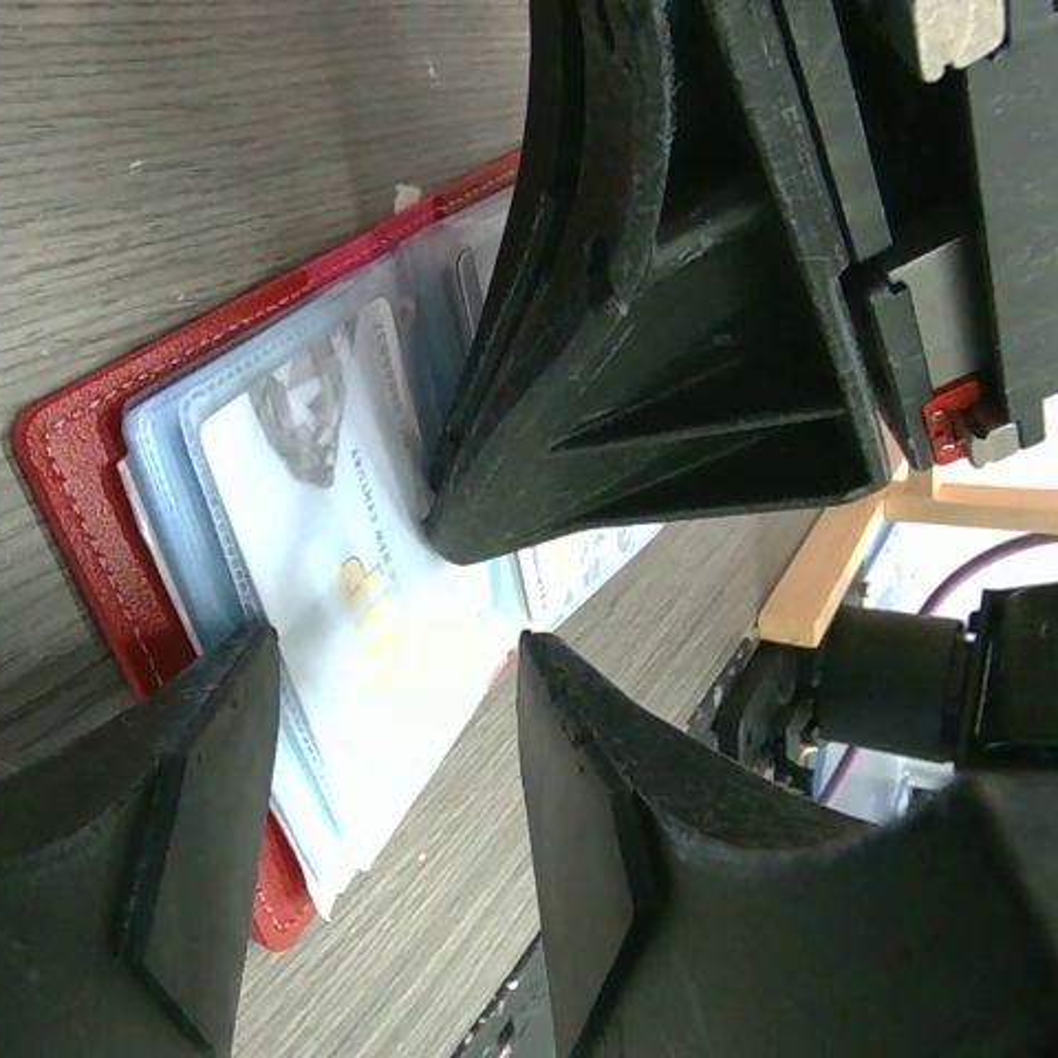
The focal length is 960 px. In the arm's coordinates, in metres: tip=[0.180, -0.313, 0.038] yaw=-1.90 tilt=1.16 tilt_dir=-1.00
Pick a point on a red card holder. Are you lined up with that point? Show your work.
Red card holder: at (69, 430)
Where the gripper would land if it went straight down: (319, 638)
Error right in the picture ≈ -0.043 m
Error up in the picture ≈ 0.033 m
Picture right, in the arm's axes = (cos(yaw), sin(yaw)) = (cos(-1.90), sin(-1.90)) = (-0.323, -0.946)
Picture up, in the arm's axes = (-sin(yaw), cos(yaw)) = (0.946, -0.323)
Move = error right · picture right + error up · picture up = -0.043 · (-0.323, -0.946) + 0.033 · (0.946, -0.323) = (0.045, 0.030) m
Goal = tip + move = (0.180, -0.313) + (0.045, 0.030) = (0.225, -0.283) m
Length of the move = √(0.045² + 0.030²) = 0.054 m
Lined up (within 0.02 m)? 0.054 ≥ 0.02, so no
